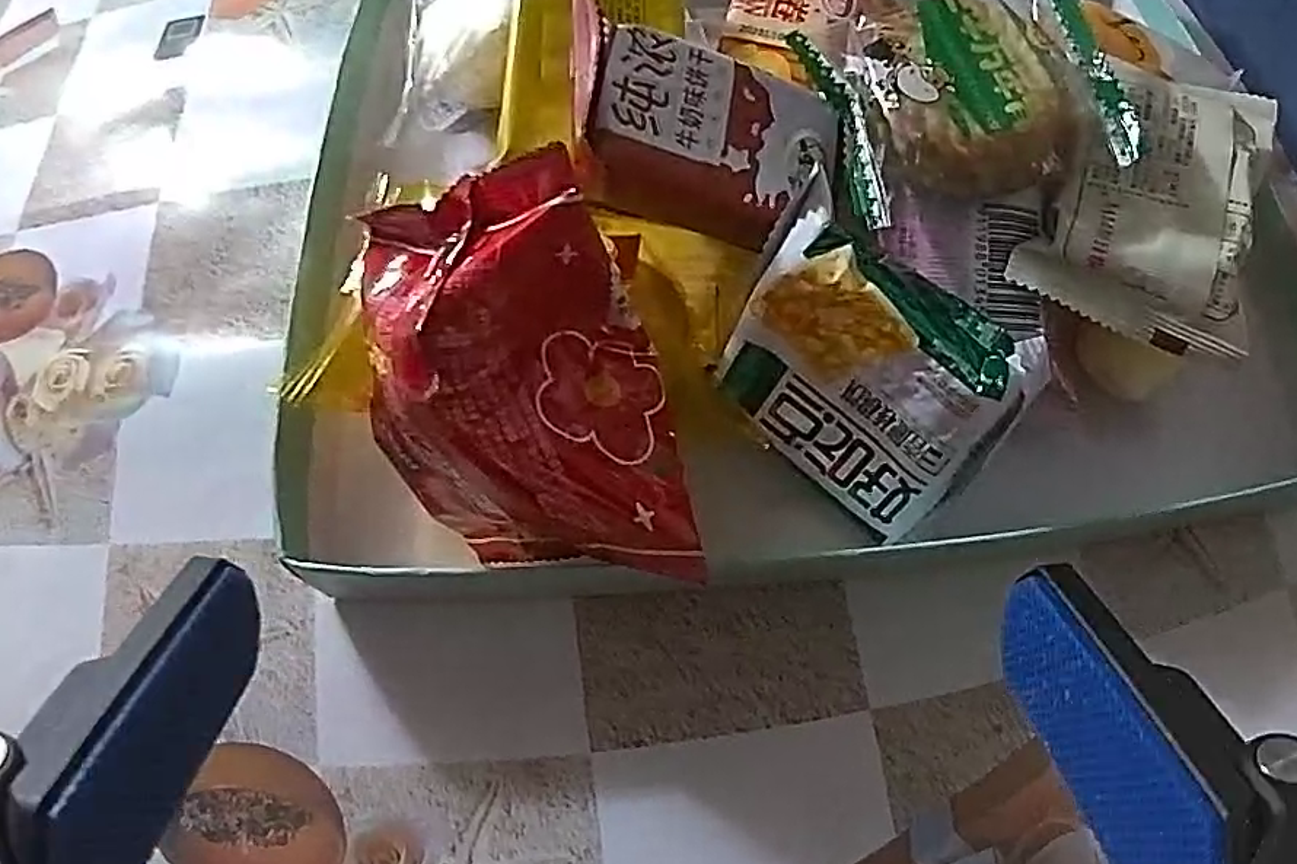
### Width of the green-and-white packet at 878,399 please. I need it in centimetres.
Just about 6.3cm.

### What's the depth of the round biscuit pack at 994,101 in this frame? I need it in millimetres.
Close to 188mm.

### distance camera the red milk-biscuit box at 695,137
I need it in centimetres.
Its depth is about 20.0cm.

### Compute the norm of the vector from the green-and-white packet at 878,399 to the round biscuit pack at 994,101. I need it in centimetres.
They're about 7.3cm apart.

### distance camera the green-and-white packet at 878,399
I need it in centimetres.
Its depth is about 18.9cm.

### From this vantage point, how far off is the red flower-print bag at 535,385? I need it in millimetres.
164mm.

